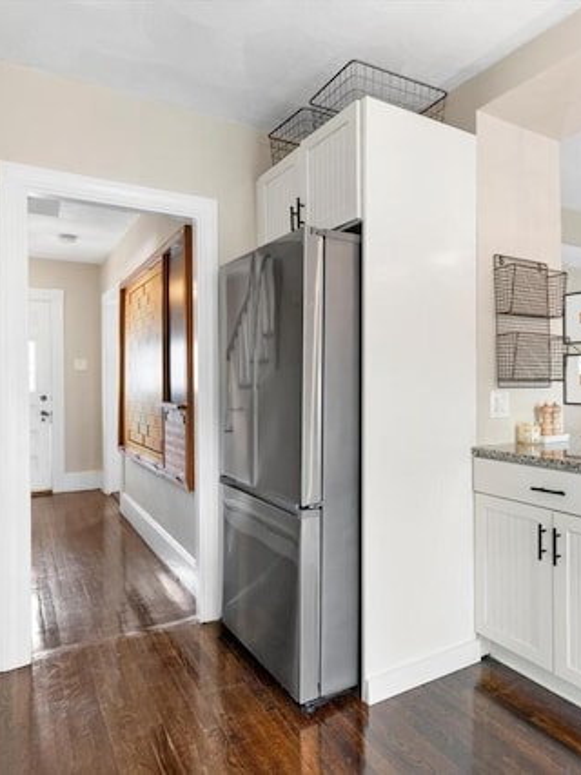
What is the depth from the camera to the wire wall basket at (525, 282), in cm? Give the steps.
Edge pixels: (493, 286), (566, 286)
Actual size parallel to the image plane: about 32.7 cm
Size in the image = 566 - 493 = 73 px
Focal length: about 560 px
Distance from the camera = focal length * actual size / size in the image = 560 * 32.7 / 73 = 250.8 cm
